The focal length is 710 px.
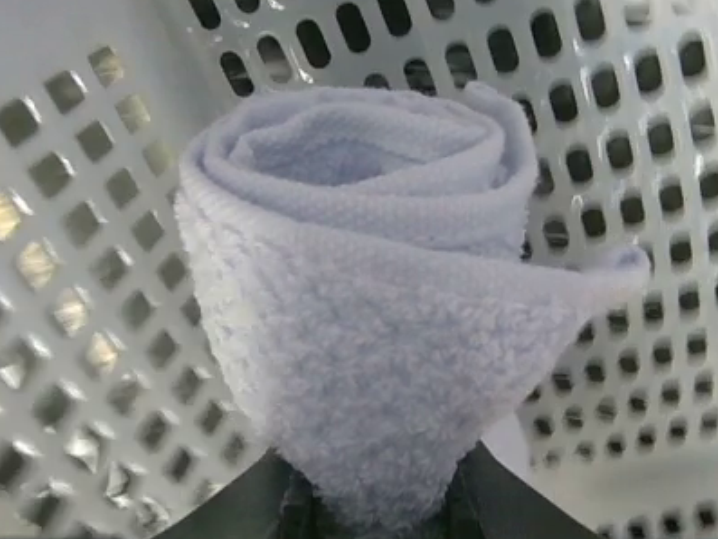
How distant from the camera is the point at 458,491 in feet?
0.314

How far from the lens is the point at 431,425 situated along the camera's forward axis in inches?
3.82

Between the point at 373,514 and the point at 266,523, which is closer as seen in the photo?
the point at 266,523

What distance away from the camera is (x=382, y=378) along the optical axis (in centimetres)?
9.3

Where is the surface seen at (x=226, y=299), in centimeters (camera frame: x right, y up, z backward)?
(-1.8, -0.4, -9.7)

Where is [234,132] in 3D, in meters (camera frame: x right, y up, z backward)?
(-0.018, 0.020, -0.107)

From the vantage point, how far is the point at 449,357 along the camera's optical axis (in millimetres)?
91

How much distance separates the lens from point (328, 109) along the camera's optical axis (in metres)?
0.110

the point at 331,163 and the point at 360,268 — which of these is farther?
the point at 331,163

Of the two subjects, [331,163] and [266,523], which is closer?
[266,523]

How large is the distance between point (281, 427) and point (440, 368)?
25 mm

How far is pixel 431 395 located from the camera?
9.4 cm

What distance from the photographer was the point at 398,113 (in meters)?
0.109

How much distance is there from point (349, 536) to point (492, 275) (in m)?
0.048

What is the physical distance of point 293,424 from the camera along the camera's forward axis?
3.92 inches

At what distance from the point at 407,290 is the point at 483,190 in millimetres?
21

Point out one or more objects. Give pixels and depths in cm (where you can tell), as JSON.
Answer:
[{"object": "basket", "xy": [706, 154]}, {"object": "white towel", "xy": [371, 288], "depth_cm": 8.7}]

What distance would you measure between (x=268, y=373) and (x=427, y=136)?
43mm
